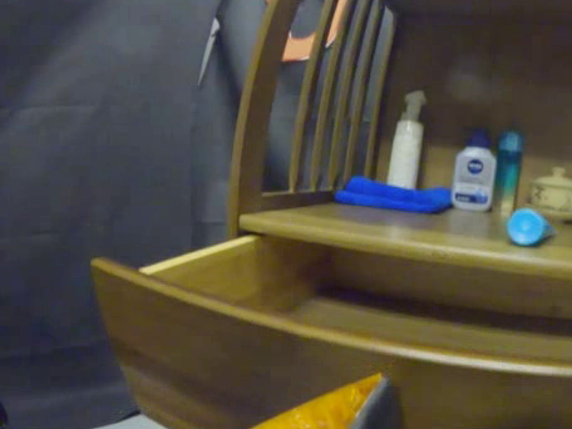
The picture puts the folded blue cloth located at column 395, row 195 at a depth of 49.8 cm.
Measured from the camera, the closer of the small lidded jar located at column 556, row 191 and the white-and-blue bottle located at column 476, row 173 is the small lidded jar.
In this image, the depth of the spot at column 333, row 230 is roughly 34.5 cm.
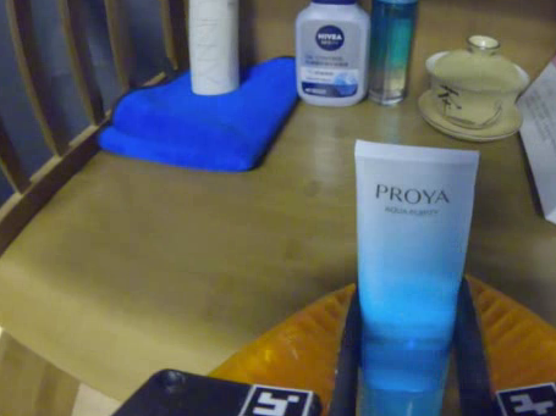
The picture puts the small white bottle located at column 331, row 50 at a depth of 28.6 cm.
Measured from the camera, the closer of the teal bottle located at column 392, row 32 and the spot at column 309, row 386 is the spot at column 309, row 386.
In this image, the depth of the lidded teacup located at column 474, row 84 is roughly 23.2 cm.
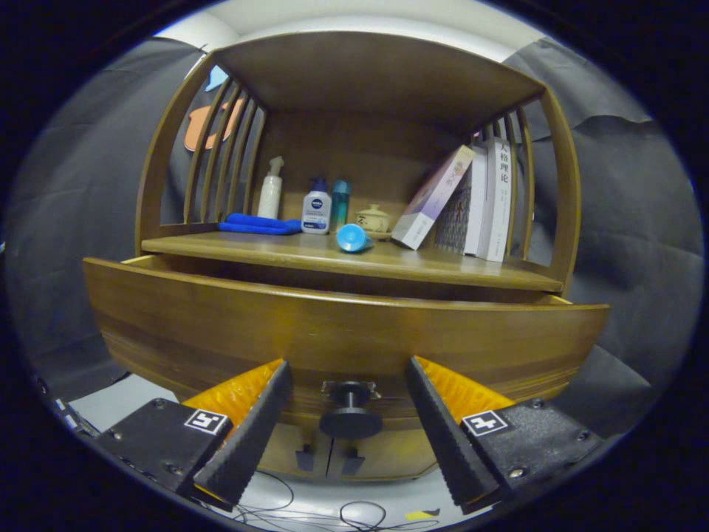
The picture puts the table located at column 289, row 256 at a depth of 20.8 cm.
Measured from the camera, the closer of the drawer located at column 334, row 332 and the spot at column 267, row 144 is the drawer located at column 334, row 332.
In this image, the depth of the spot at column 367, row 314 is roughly 13.0 cm.
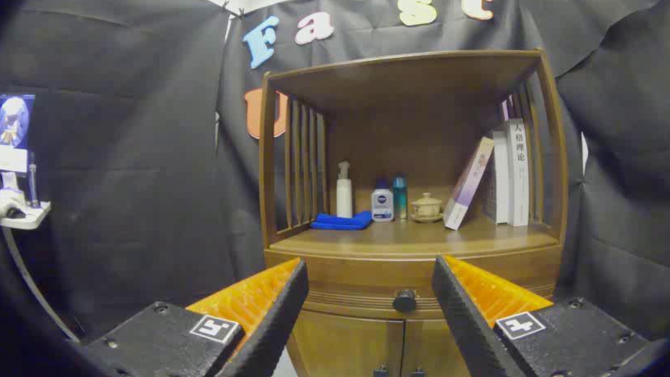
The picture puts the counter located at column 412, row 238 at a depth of 51.7 cm.
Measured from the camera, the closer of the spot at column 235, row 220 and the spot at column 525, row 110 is the spot at column 525, row 110.
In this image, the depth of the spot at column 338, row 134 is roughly 80.5 cm.
